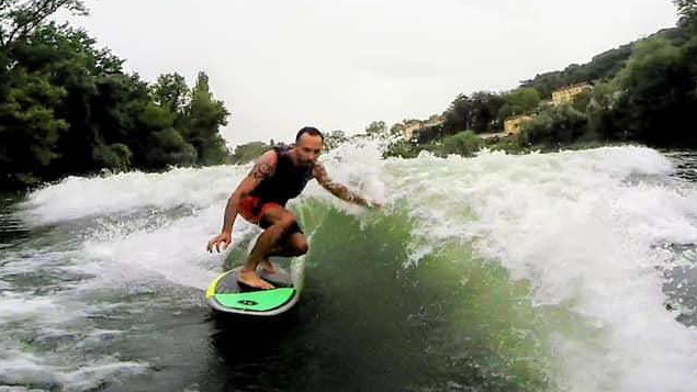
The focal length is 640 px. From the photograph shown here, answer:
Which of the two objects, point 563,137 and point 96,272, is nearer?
point 96,272

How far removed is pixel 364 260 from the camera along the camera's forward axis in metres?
6.59

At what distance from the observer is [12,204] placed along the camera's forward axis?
19.3 m

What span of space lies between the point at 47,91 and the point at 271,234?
121ft

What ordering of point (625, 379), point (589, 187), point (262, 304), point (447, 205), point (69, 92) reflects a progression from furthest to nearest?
point (69, 92), point (589, 187), point (447, 205), point (262, 304), point (625, 379)

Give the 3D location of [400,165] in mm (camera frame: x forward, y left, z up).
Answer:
(11356, -893, 543)

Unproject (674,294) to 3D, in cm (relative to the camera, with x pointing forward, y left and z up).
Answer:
(542, -264, -80)

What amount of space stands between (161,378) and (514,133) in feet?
196

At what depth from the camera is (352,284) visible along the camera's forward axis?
6156mm

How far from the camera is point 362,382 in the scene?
13.8 feet

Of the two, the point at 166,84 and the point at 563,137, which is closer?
the point at 563,137

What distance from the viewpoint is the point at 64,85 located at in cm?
4150

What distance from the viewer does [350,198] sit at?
657cm

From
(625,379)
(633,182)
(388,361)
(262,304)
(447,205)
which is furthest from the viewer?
(633,182)

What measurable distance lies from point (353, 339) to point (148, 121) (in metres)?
48.0

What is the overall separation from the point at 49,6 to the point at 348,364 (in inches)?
1768

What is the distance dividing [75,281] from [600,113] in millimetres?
47884

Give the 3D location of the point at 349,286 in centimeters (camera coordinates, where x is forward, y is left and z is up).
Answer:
(615, 0, -87)

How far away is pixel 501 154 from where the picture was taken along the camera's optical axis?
40.5 feet

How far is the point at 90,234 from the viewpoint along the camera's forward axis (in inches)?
428

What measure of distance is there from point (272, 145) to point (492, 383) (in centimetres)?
292

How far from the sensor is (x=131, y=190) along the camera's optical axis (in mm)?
15937
